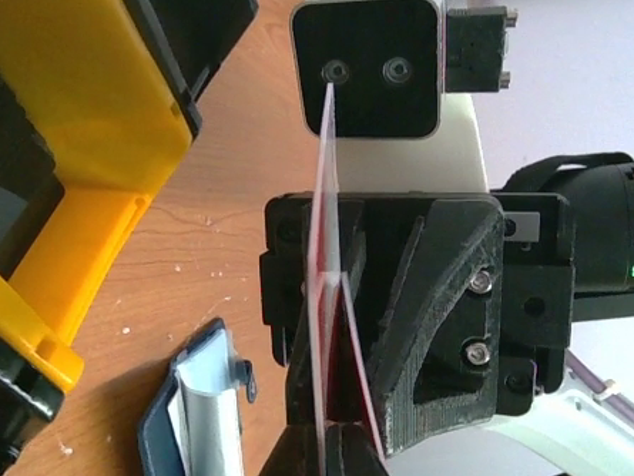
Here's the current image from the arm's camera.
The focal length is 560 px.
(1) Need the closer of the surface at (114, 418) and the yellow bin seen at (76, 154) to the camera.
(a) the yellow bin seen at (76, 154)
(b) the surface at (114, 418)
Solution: (a) the yellow bin seen at (76, 154)
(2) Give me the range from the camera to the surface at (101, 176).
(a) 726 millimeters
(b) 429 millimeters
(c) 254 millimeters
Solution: (c) 254 millimeters
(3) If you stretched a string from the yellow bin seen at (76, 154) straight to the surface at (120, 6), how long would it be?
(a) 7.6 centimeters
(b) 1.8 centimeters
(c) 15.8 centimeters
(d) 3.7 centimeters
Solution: (a) 7.6 centimeters
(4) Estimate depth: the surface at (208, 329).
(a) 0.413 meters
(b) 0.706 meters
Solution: (a) 0.413 meters
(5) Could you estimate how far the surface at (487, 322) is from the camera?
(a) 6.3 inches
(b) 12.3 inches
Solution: (a) 6.3 inches
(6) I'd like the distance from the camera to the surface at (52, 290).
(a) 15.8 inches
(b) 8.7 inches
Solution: (b) 8.7 inches
